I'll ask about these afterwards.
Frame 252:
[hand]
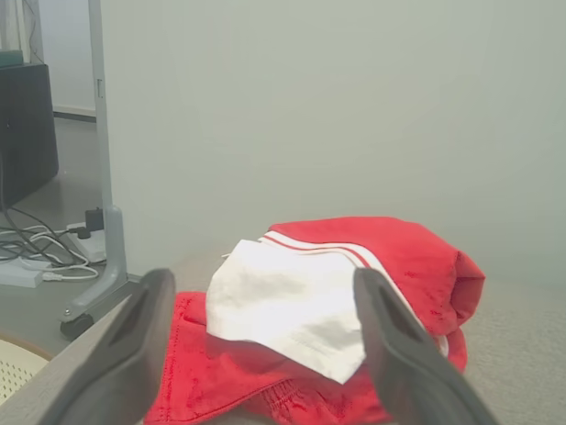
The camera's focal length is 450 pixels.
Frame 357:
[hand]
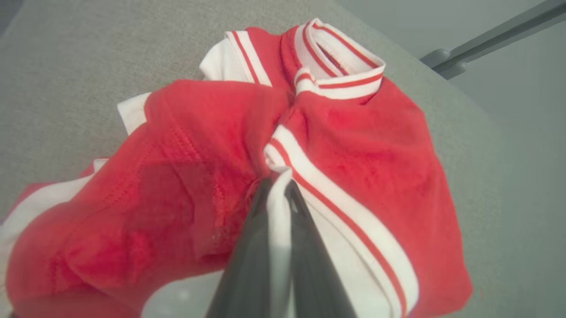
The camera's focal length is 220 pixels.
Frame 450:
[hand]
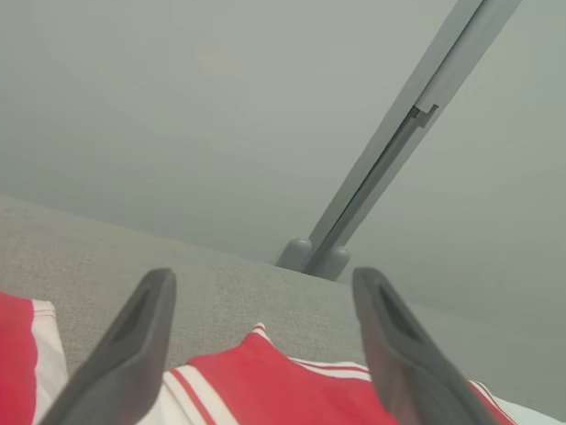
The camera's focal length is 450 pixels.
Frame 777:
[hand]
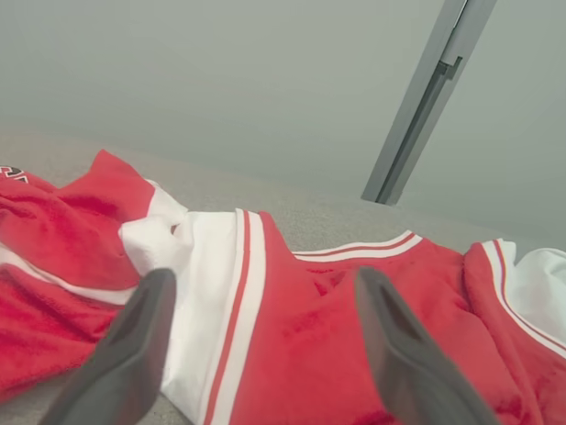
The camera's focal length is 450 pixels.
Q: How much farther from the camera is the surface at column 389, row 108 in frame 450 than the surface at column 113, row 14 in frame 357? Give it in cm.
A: 45.0 cm
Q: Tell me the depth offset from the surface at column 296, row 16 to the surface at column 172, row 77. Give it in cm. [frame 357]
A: -6.1 cm
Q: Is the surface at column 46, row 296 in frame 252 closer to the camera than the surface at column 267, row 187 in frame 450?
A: no
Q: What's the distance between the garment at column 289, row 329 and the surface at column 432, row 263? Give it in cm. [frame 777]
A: 17.9 cm
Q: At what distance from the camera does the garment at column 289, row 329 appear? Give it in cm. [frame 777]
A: 20.1 cm
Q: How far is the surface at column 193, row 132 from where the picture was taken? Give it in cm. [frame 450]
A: 57.5 cm
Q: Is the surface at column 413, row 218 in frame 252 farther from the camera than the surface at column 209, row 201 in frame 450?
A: yes
